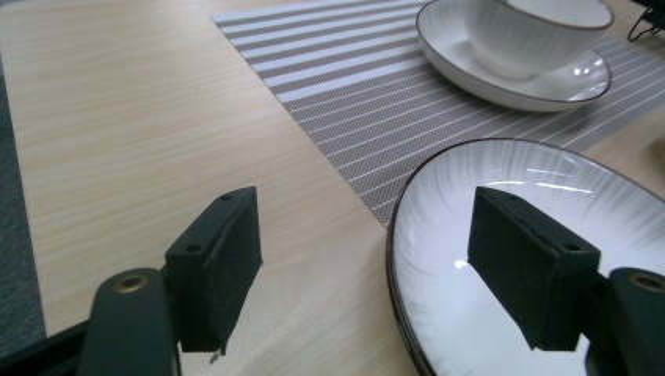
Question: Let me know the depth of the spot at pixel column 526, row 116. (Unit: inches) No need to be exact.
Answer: About 12 in.

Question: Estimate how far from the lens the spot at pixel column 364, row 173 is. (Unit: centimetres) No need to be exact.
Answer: About 23 cm.

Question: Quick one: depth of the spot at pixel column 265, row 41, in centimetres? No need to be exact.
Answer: About 32 cm.

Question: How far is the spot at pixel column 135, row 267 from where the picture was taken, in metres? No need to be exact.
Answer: About 0.17 m.

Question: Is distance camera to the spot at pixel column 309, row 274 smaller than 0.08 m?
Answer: Nope.

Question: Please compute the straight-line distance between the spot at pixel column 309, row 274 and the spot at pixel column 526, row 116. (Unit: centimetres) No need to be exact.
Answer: About 24 cm.

